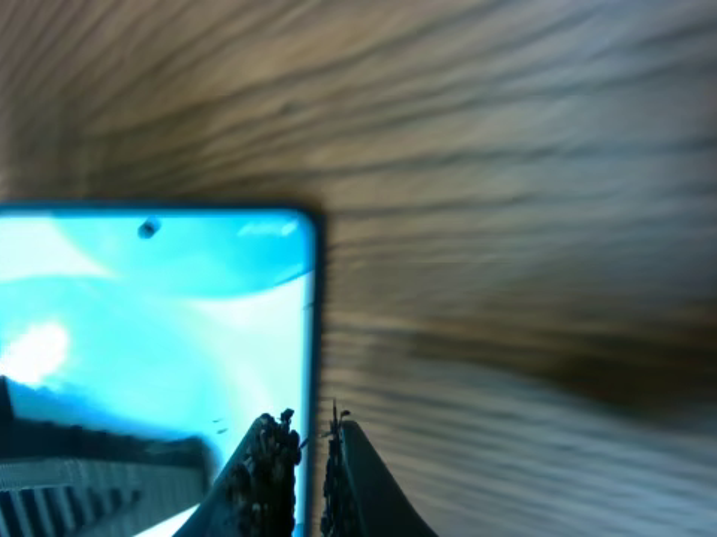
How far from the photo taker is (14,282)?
0.10m

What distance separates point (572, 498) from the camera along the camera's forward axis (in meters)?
0.10

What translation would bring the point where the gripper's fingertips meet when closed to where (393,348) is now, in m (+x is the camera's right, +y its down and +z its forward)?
(0.017, -0.015, 0.023)

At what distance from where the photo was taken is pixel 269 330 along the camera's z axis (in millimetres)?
111

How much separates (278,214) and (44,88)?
0.450 feet

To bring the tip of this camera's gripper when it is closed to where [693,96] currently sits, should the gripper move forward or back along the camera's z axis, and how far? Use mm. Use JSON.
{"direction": "back", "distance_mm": 20}

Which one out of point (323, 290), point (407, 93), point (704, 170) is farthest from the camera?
point (323, 290)

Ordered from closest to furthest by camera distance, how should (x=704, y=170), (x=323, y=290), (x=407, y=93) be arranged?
1. (x=704, y=170)
2. (x=407, y=93)
3. (x=323, y=290)

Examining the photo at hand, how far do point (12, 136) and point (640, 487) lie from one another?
0.820 ft

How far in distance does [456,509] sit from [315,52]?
11.3 cm

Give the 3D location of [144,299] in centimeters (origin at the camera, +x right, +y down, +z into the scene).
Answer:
(-4.7, 0.7, 10.3)

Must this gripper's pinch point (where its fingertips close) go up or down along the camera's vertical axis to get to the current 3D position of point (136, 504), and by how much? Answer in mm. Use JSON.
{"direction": "down", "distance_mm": 25}

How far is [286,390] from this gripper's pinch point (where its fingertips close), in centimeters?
2.6

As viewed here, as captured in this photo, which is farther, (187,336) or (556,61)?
(187,336)

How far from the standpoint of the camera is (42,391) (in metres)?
0.11

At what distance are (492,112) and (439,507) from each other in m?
0.10

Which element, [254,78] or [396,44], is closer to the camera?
[396,44]

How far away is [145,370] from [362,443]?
0.195 feet

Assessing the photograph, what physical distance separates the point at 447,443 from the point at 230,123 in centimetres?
9.7

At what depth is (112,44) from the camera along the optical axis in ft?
0.47

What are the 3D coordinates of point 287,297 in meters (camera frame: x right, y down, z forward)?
(-0.016, 0.007, 0.108)

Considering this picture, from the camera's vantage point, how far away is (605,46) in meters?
0.08

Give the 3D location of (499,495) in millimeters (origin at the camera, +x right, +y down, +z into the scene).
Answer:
(32, 52, 112)

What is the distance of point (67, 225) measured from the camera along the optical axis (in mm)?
94

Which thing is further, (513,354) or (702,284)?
(513,354)

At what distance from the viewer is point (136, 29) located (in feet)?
0.44

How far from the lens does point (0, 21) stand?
17.9 cm
